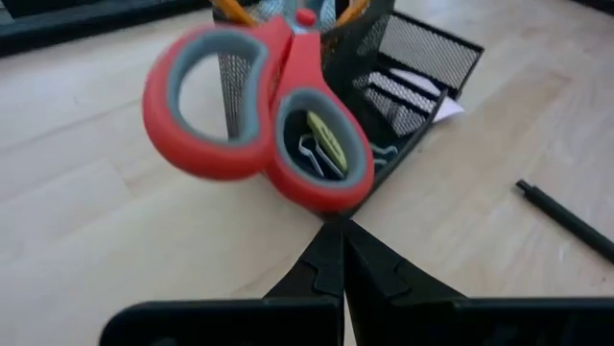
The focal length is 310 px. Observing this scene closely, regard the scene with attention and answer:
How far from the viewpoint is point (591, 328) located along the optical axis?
0.034 m

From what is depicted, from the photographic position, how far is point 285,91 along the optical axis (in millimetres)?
103

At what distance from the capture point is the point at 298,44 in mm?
121

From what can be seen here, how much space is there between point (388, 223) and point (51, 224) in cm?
20.5

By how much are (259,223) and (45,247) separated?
0.118 meters

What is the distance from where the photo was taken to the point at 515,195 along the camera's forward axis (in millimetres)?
235

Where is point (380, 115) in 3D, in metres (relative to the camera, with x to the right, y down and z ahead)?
(0.061, -0.052, 0.265)

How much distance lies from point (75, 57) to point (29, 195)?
15.8cm

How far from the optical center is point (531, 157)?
0.872 ft

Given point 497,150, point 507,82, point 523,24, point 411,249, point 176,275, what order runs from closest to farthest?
point 176,275, point 411,249, point 497,150, point 507,82, point 523,24

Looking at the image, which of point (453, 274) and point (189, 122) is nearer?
point (453, 274)

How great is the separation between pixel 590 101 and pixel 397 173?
0.269 m

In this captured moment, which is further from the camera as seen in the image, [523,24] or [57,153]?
[523,24]

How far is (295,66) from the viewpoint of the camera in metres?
0.112

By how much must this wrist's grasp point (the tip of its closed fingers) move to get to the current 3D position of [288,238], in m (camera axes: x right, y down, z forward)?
(-0.023, 0.019, 0.082)

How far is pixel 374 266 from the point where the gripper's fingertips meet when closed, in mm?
40

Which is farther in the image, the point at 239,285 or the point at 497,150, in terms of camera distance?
the point at 497,150

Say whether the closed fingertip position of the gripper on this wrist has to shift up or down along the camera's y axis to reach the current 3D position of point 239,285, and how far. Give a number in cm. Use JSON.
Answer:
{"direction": "down", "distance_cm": 4.1}

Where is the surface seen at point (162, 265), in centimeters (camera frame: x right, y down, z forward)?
(-8.2, 5.0, 17.2)

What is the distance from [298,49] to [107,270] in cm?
15.2

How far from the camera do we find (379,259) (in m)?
0.074

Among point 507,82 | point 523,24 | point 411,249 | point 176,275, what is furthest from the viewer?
point 523,24

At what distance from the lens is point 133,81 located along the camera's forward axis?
0.270m

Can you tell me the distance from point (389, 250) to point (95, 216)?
18.4cm

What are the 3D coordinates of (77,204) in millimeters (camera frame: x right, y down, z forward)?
(-143, 17, 189)

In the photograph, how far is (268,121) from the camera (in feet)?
0.280

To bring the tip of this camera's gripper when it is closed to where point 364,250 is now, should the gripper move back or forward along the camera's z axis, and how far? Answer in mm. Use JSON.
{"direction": "back", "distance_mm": 30}
